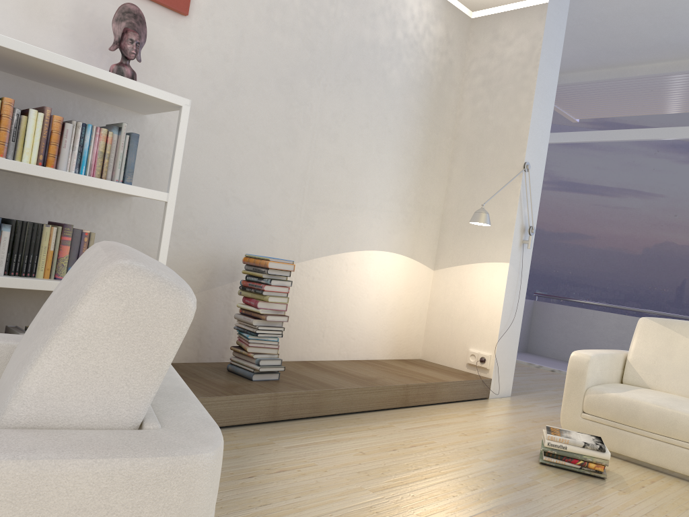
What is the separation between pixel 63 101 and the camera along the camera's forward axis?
114 inches

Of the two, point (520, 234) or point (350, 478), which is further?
point (520, 234)

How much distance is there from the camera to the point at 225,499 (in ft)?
6.93

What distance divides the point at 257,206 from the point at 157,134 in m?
0.79

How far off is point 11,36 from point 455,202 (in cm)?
350

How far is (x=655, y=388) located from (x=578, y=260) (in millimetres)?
7414

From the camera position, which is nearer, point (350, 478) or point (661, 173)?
point (350, 478)

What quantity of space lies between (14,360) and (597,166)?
37.0ft

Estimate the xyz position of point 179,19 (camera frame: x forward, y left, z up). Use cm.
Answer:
(329, 91, 132)

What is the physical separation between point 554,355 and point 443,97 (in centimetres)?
460

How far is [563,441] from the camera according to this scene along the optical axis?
310cm

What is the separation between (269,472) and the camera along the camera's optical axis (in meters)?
2.43

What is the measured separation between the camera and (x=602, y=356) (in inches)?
149

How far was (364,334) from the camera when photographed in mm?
4651

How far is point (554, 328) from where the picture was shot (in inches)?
324

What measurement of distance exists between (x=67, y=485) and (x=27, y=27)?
264 centimetres

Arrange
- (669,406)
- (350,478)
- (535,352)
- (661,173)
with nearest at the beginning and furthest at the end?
(350,478) → (669,406) → (535,352) → (661,173)

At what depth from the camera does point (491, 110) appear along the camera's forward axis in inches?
197

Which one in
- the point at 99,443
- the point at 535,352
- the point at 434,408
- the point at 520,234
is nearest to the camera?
the point at 99,443

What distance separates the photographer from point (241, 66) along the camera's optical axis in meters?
3.61

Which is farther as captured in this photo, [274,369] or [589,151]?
[589,151]

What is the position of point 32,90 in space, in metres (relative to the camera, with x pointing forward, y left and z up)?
(2.81, 1.47, 0.79)

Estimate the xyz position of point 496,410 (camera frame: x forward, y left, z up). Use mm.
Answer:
(4333, -1102, -1102)
